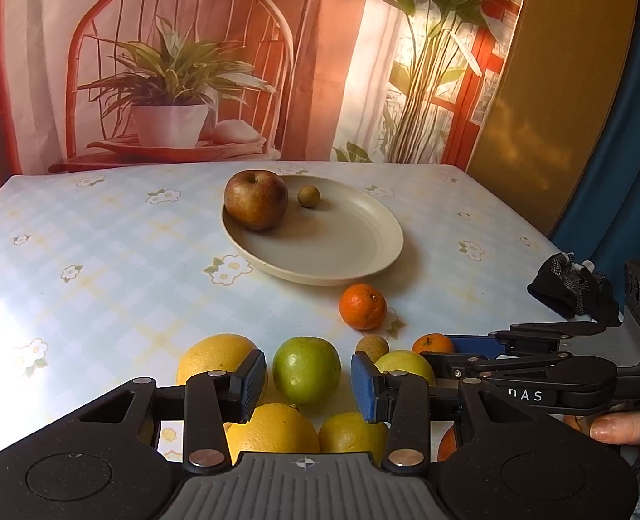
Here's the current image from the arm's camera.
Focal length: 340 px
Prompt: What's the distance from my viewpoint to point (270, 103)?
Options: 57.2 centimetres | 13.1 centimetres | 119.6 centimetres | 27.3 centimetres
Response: 57.2 centimetres

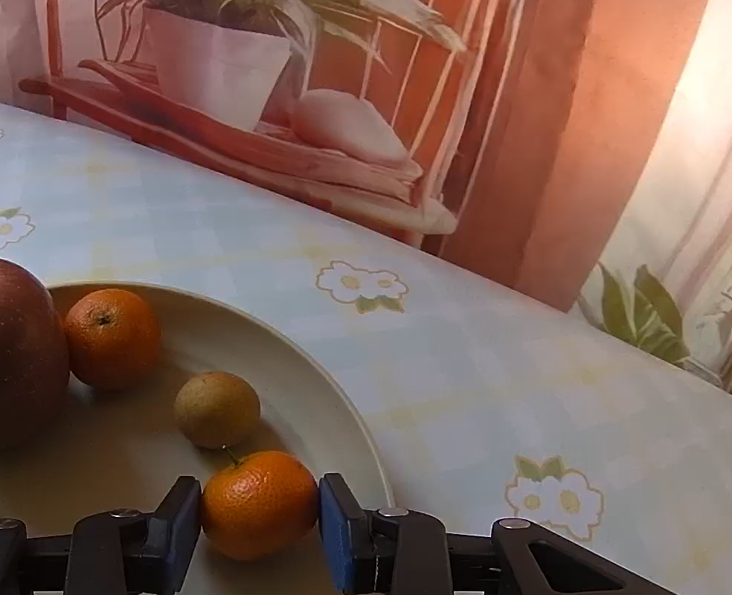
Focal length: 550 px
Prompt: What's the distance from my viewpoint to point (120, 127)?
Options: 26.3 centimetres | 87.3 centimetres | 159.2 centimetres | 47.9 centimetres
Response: 47.9 centimetres

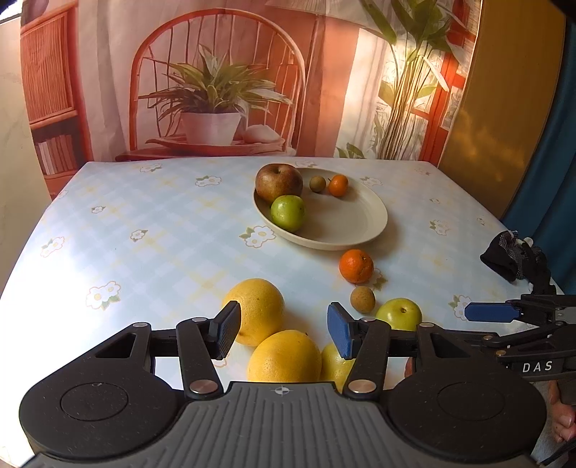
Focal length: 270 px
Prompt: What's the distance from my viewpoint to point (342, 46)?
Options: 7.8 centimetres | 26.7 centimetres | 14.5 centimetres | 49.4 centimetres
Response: 49.4 centimetres

